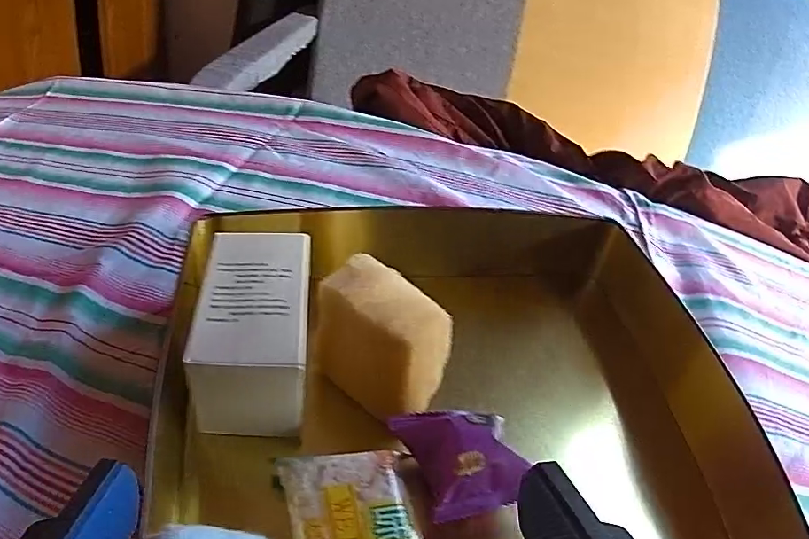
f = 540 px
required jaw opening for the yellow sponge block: 7.3 cm
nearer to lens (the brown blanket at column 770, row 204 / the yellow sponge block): the yellow sponge block
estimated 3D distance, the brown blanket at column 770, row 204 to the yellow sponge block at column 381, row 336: 67.5 cm
